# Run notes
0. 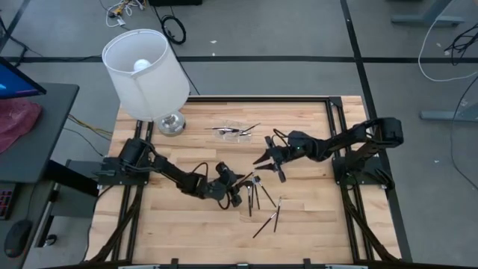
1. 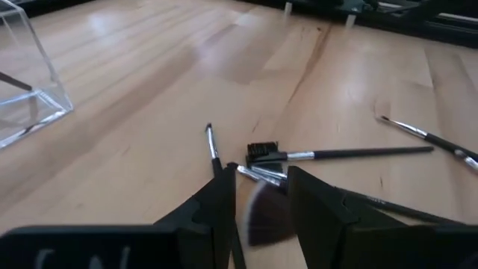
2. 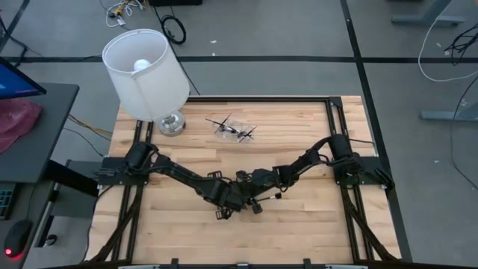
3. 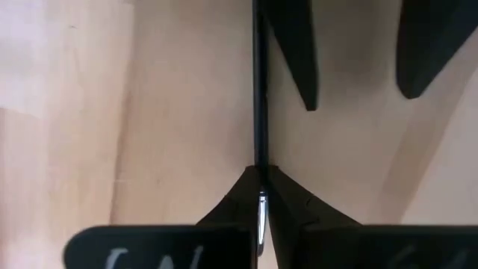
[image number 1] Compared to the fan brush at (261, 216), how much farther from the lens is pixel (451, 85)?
About 13.3 cm.
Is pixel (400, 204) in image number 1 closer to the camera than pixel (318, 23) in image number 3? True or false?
False.
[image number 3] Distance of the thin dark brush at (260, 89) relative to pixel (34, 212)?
About 15.0 cm.
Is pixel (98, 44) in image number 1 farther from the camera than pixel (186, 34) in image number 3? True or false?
True.
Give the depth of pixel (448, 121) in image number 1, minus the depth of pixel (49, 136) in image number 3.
9.7 cm.
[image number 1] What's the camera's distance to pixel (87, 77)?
About 23.9 cm.
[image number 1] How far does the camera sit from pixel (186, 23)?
About 35.7 cm.
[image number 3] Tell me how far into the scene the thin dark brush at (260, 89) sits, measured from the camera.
About 10.3 cm.
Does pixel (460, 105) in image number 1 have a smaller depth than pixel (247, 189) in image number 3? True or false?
False.
